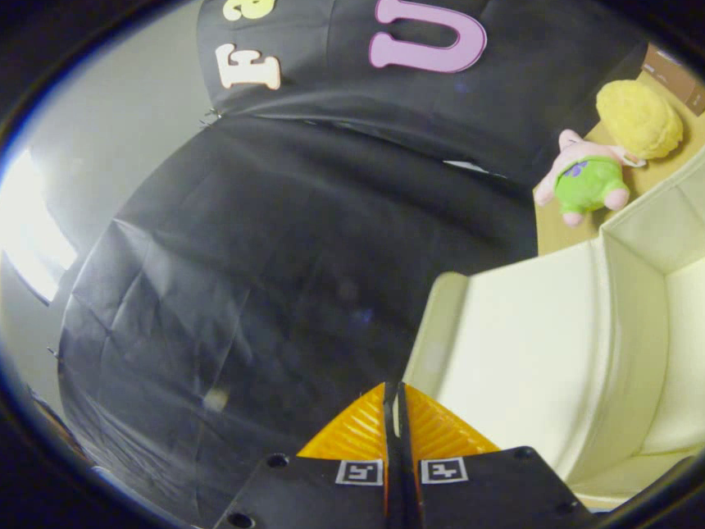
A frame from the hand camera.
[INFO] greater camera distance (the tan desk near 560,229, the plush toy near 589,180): tan desk
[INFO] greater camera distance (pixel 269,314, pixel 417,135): pixel 417,135
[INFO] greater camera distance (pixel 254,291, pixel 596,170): pixel 254,291
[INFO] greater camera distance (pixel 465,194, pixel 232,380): pixel 465,194
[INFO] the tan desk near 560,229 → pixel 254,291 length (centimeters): 78.1
